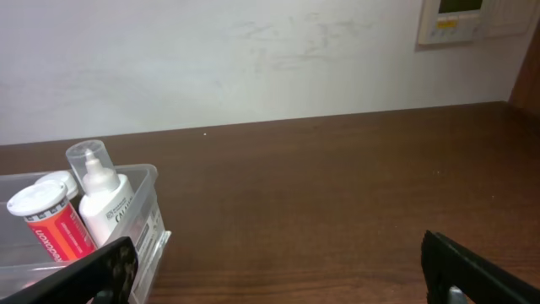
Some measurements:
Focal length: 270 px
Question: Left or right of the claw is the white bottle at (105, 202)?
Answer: Left

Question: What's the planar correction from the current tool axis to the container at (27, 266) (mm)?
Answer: Left 174 millimeters and down 86 millimeters

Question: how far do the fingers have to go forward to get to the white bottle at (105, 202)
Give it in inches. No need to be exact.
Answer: About 5 inches

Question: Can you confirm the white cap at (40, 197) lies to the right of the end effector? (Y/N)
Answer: N

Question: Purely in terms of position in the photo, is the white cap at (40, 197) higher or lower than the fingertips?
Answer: Higher

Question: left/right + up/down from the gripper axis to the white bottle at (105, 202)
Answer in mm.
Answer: Left 146 millimeters and down 72 millimeters

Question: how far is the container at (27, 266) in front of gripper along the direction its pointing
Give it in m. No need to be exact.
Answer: About 0.07 meters

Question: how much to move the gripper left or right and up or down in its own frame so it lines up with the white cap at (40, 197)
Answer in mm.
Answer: Left 164 millimeters and down 40 millimeters

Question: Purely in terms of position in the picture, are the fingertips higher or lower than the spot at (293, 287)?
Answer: Higher

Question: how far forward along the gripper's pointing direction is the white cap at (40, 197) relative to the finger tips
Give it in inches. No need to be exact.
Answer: About 4 inches

